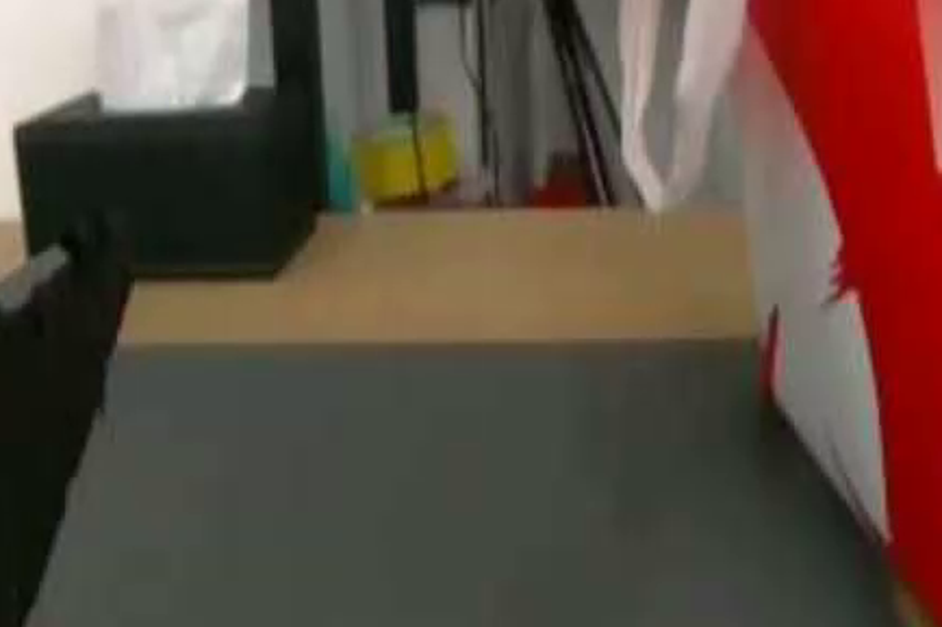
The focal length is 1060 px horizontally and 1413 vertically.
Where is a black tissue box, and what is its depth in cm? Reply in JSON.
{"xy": [211, 194], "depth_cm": 77.7}
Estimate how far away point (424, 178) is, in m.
1.146
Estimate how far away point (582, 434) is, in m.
0.550
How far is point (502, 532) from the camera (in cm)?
47.4
